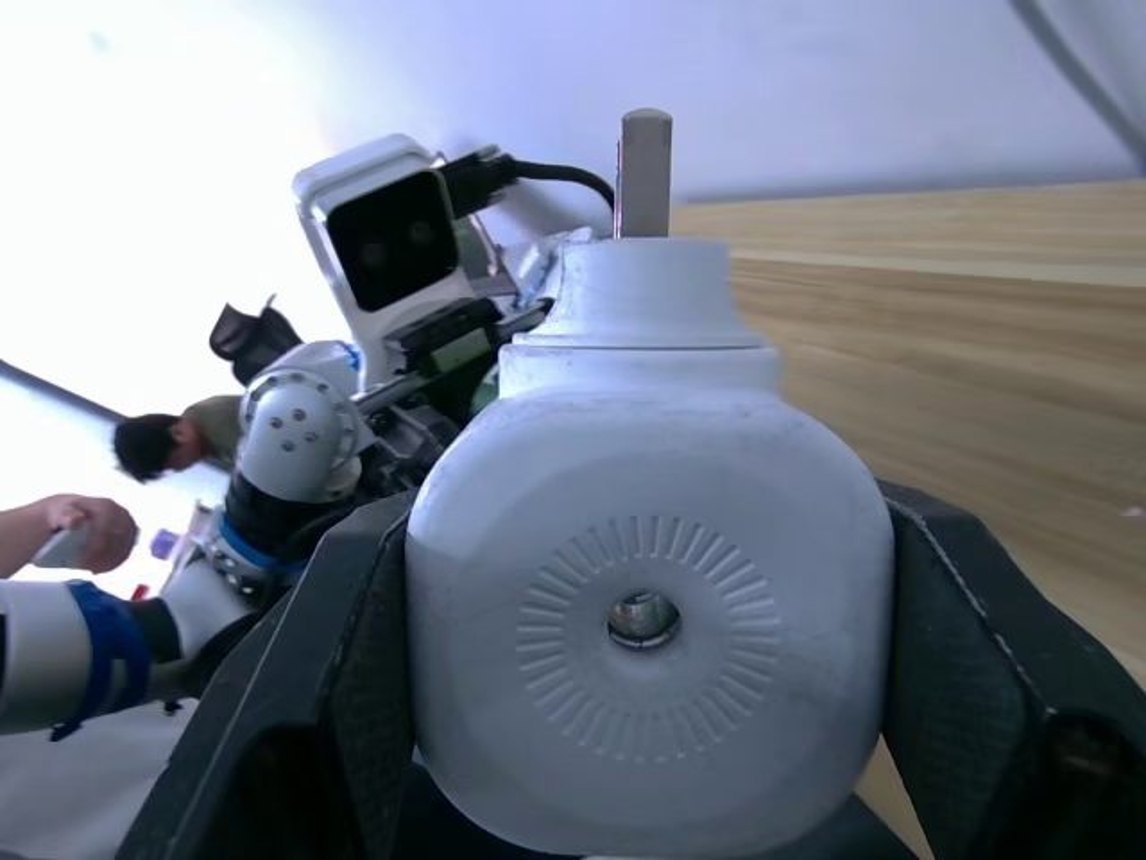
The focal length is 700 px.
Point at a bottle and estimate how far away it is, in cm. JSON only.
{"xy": [650, 550], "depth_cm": 7.7}
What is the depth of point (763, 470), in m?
0.08
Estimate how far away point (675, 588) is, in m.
0.08
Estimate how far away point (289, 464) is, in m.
0.32
